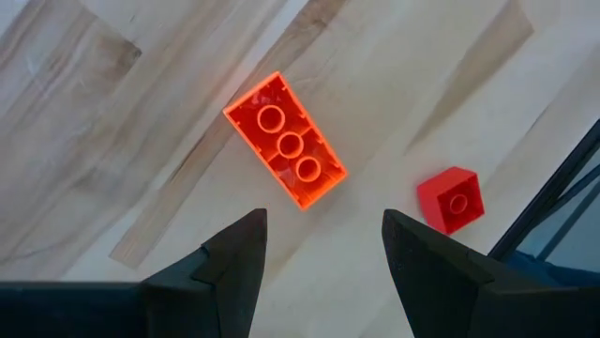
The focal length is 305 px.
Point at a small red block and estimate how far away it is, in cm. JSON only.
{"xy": [452, 199], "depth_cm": 18.8}
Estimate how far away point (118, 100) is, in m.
0.144
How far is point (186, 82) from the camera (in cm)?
15.1
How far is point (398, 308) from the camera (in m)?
0.230
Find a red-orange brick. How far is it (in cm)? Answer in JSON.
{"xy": [286, 140], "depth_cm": 15.3}
